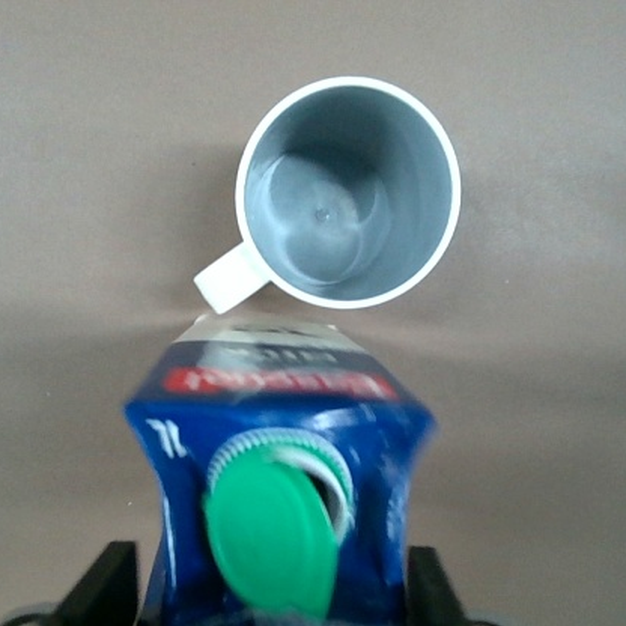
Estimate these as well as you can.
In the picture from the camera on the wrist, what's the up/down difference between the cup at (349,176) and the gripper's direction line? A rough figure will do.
15 cm up.
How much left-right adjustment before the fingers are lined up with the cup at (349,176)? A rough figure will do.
3 cm right.
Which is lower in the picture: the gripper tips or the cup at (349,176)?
The gripper tips.
